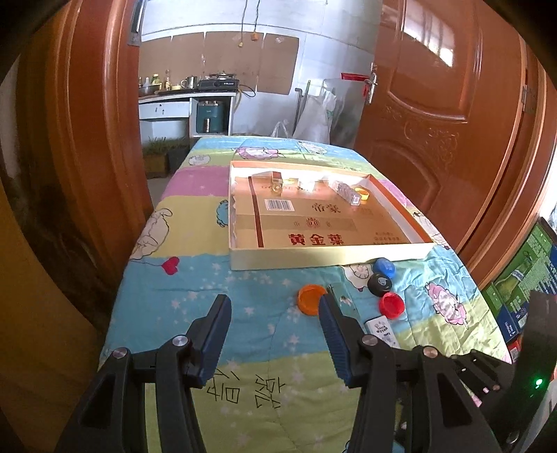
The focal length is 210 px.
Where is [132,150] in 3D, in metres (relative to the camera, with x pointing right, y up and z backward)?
(-0.177, 0.115, -0.200)

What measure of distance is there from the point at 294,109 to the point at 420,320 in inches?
84.65

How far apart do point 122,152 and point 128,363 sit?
225mm

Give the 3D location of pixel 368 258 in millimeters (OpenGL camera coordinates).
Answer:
(116, -19, -252)

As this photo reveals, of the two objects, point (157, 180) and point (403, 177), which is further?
point (157, 180)

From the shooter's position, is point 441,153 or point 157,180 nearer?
point 441,153

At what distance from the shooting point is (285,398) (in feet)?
0.45

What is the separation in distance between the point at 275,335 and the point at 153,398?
0.400 ft

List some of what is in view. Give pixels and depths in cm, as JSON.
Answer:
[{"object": "quilt", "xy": [195, 289], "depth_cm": 19.8}]

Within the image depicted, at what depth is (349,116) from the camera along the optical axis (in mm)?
1428

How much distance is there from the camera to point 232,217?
27.0cm

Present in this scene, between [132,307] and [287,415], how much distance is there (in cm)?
16.9

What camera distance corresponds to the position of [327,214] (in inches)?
12.53

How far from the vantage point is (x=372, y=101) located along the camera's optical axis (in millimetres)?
849

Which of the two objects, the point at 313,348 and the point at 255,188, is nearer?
the point at 313,348

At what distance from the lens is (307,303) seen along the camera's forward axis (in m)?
0.20

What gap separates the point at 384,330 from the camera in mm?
179

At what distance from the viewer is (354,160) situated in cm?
60.0
